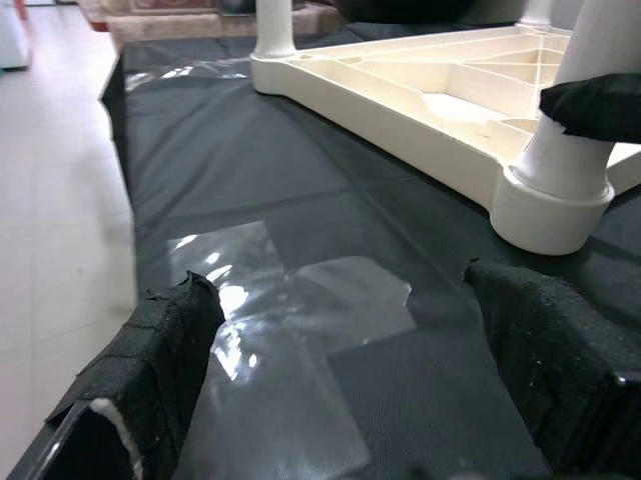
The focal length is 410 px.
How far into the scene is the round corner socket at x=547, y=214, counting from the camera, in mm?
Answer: 213 mm
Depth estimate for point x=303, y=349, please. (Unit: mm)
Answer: 178 mm
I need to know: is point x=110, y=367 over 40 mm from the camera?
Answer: Yes
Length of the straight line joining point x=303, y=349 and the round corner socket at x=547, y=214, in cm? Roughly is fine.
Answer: 14 cm
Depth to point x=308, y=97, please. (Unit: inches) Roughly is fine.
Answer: 15 in
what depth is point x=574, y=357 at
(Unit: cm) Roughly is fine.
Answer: 7 cm
